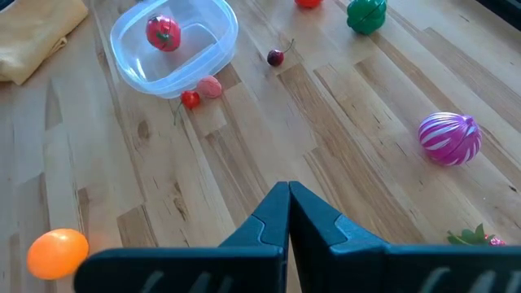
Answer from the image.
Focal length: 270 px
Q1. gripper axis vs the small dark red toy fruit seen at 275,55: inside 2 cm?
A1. no

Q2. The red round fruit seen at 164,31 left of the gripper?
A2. yes

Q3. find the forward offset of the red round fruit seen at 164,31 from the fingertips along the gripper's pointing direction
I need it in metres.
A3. about 0.330 m

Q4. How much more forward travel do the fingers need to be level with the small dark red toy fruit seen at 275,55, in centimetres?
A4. about 29.2 cm

